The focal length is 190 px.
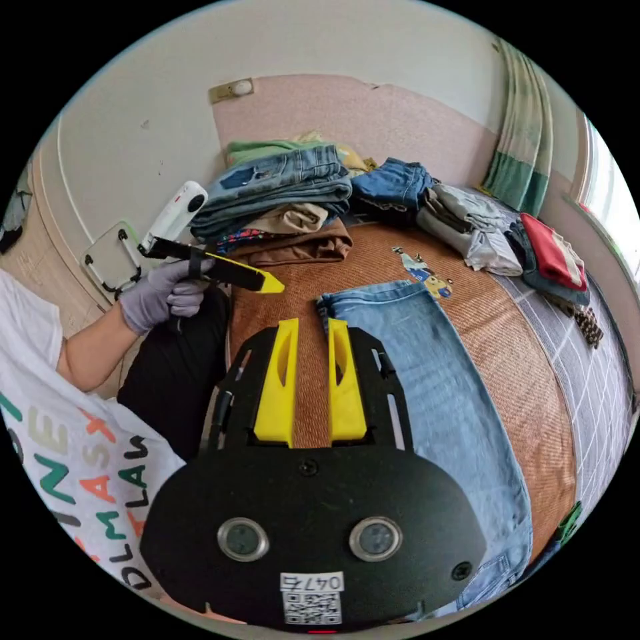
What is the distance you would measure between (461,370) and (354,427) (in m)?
0.312

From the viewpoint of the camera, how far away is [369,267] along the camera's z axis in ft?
1.421

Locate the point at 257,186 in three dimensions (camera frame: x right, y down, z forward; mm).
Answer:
(-130, -281, 305)

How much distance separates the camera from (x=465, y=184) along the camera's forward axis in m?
1.042

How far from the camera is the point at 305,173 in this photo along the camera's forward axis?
308mm

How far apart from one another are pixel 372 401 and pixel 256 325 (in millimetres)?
327

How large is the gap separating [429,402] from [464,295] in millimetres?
307

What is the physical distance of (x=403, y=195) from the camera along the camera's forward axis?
1.501 feet

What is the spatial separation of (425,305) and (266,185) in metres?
0.400

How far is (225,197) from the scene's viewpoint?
1.000 ft

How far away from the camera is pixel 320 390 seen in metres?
0.284

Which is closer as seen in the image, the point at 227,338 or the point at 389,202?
the point at 227,338

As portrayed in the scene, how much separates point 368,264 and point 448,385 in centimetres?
32.1

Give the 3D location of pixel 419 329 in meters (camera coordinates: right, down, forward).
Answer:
(0.180, 0.005, 0.318)

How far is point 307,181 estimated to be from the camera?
0.327m

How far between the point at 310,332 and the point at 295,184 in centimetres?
30.7

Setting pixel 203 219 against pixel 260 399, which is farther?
pixel 203 219

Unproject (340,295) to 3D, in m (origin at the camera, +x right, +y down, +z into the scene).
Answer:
(0.034, -0.057, 0.341)

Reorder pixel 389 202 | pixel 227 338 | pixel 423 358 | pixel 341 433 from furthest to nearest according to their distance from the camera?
pixel 389 202 → pixel 227 338 → pixel 423 358 → pixel 341 433

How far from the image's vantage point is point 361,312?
337 millimetres

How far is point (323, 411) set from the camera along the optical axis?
0.266 meters

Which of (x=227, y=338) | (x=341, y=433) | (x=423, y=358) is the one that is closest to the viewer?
(x=341, y=433)

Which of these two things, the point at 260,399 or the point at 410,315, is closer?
the point at 260,399
